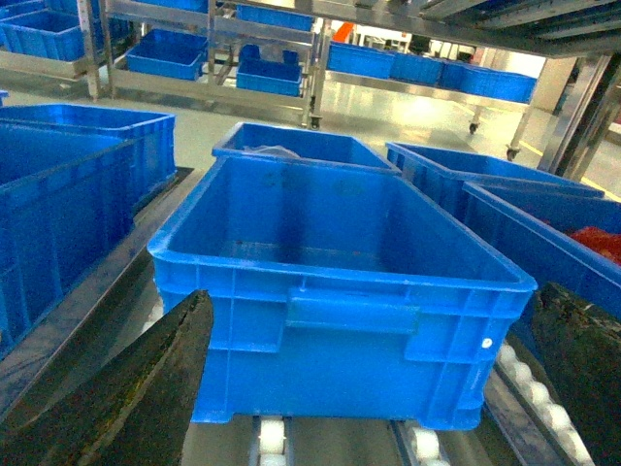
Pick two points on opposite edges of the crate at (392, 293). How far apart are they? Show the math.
Real span ≈ 29.8 cm
Opposite edges: (158, 287), (527, 298)
Span in the image = √((527 - 158)² + (298 - 287)²) = 369 px
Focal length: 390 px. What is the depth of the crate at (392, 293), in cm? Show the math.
Distance = focal length · real span / span in the image = 390 · 29.8 / 369 = 31.5 cm
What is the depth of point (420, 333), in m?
0.32
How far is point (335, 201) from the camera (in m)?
0.70
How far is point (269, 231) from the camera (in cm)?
71.0
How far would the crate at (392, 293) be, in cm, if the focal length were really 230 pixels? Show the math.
Distance = focal length · real span / span in the image = 230 · 29.8 / 369 = 18.6 cm
